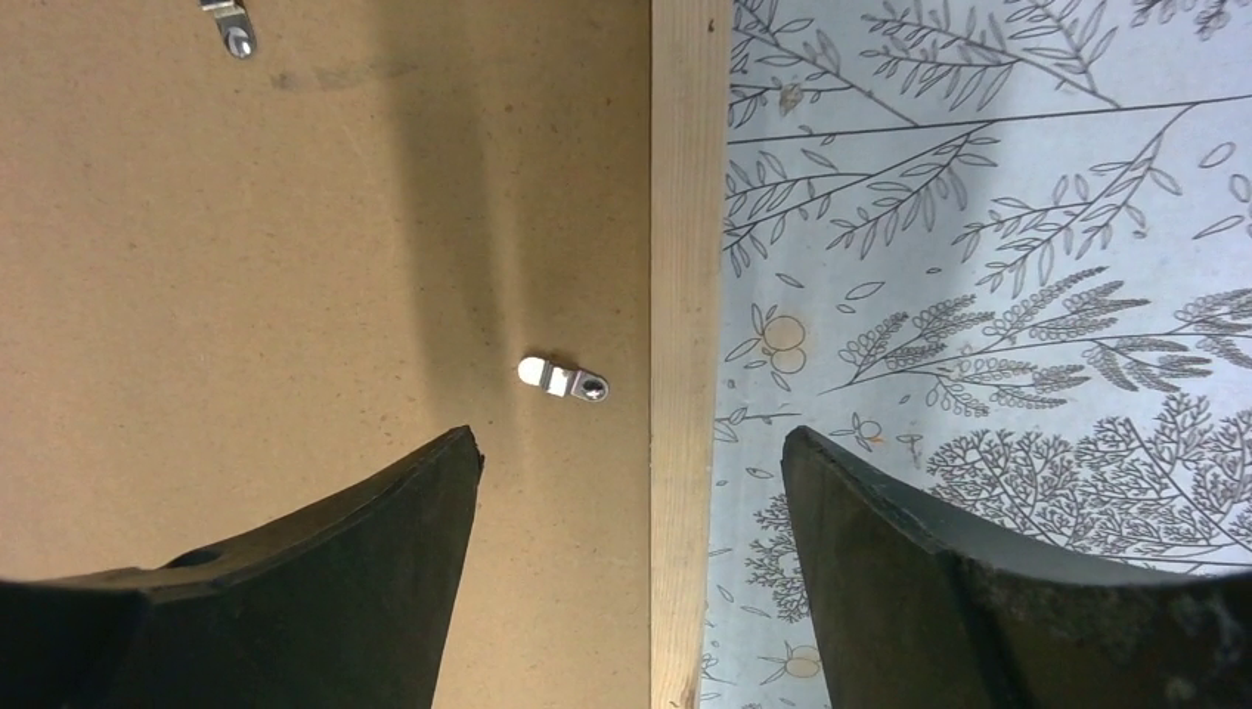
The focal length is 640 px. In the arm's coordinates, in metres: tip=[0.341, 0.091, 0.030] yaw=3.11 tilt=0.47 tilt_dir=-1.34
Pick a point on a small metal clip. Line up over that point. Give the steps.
Small metal clip: at (558, 380)
Spot straight below the gripper: (640, 396)
Gap right in the picture: about -0.022 m
Gap up in the picture: about 0.003 m
Picture right, in the arm's axes = (cos(yaw), sin(yaw)) = (cos(3.11), sin(3.11)) = (-1.000, 0.032)
Picture up, in the arm's axes = (-sin(yaw), cos(yaw)) = (-0.032, -1.000)
Move = gap right * picture right + gap up * picture up = -0.022 * (-1.000, 0.032) + 0.003 * (-0.032, -1.000) = (0.022, -0.004) m
New position = tip + move = (0.341, 0.091) + (0.022, -0.004) = (0.363, 0.087) m
Distance to move = sqrt(0.022^2 + (-0.004)^2) = 0.022 m
Lined up to begin with (within 0.02 m)? 0.022 >= 0.02, so no
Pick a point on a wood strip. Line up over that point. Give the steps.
Wood strip: at (679, 412)
Spot straight below the gripper: (640, 396)
Gap right in the picture: about 0.010 m
Gap up in the picture: about -0.005 m
Picture right, in the arm's axes = (cos(yaw), sin(yaw)) = (cos(3.11), sin(3.11)) = (-1.000, 0.032)
Picture up, in the arm's axes = (-sin(yaw), cos(yaw)) = (-0.032, -1.000)
Move = gap right * picture right + gap up * picture up = 0.010 * (-1.000, 0.032) + (-0.005) * (-0.032, -1.000) = (-0.010, 0.005) m
New position = tip + move = (0.341, 0.091) + (-0.010, 0.005) = (0.331, 0.096) m
Distance to move = sqrt((-0.010)^2 + 0.005^2) = 0.011 m
Lined up to begin with (within 0.02 m)? 0.011 < 0.02, so yes
